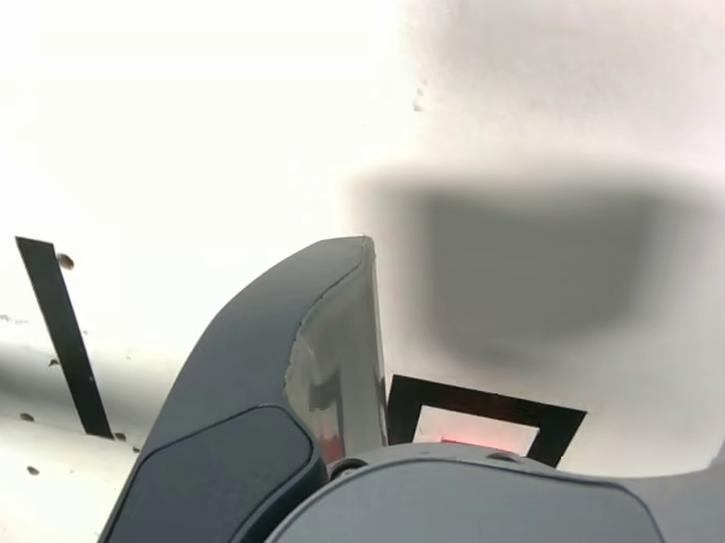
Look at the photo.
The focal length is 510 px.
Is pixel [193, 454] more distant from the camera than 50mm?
Yes
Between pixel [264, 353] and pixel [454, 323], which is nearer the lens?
Looks like pixel [264, 353].
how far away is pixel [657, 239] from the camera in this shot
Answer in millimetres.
The camera is 193mm from pixel [657, 239].
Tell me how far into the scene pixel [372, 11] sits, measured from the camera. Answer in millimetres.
It's about 168mm away.
